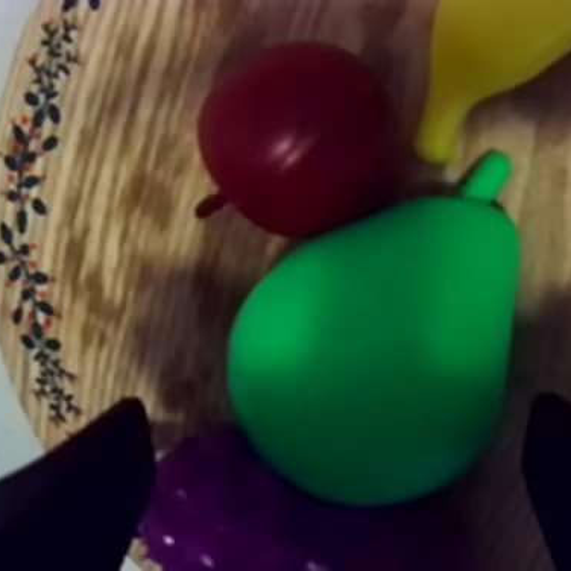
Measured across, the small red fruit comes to two inches.
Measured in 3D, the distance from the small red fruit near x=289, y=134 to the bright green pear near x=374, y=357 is two inches.
